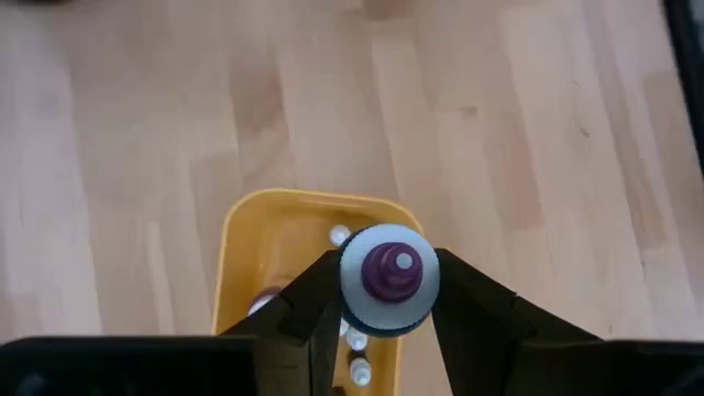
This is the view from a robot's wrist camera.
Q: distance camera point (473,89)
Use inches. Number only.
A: 14.1
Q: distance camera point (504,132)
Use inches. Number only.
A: 14.1
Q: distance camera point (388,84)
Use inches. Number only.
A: 13.8
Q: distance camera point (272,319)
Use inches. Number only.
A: 2.4
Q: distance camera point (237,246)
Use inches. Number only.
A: 10.4
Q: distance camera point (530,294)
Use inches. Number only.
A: 13.6
